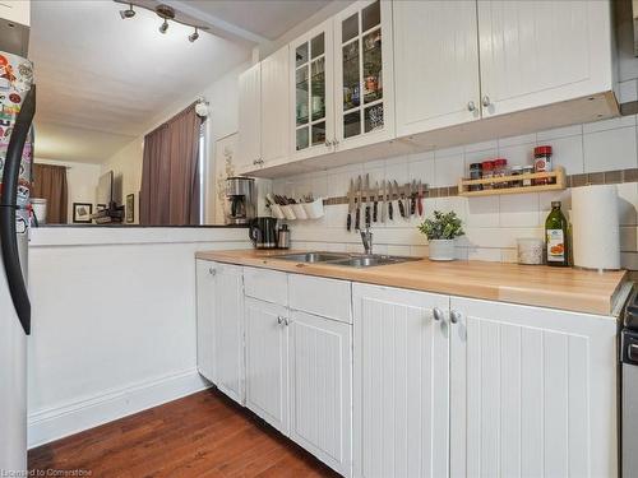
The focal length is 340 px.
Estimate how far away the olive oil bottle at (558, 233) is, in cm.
126.5
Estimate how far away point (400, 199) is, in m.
1.784
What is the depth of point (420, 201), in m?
1.703
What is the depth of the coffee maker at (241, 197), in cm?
249.8
